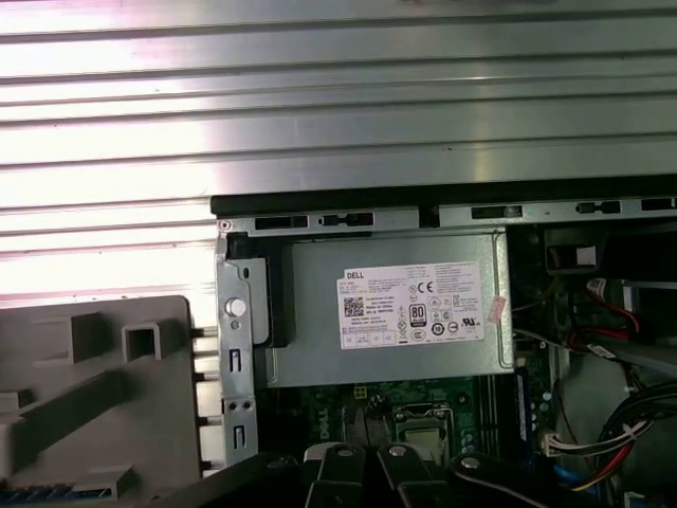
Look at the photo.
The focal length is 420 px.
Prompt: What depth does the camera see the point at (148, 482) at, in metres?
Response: 0.365 metres

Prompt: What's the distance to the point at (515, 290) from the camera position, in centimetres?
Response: 37.7 centimetres

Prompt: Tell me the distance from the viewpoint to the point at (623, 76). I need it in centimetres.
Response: 39.4 centimetres

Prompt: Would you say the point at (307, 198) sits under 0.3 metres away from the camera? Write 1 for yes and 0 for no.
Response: 1

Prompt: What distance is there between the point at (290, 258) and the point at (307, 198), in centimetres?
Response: 3.3 centimetres

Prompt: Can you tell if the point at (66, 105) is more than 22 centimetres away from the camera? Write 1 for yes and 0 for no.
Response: 1

